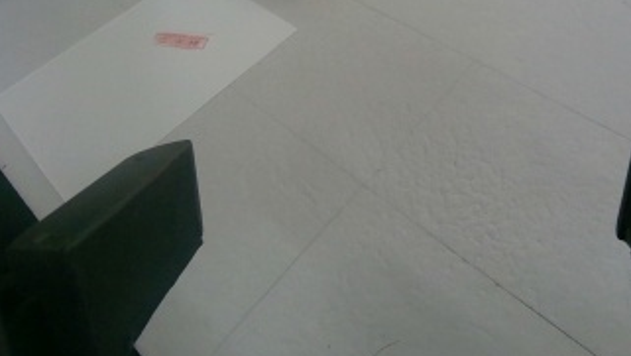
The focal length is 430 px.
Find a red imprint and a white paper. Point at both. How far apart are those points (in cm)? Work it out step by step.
Red imprint: at (177, 40), depth ≈ 25.6 cm
White paper: at (99, 105), depth ≈ 23.3 cm
Offset across the image ≈ 5.2 cm
Depth offset = 25.6 - 23.3 = 2.3 cm
Total distance = √(offset across the image² + depth offset²) = √(5.2² + 2.3²) = 5.7 cm
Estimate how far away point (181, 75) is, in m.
0.240
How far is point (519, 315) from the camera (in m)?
0.158
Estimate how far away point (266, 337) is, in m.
0.162
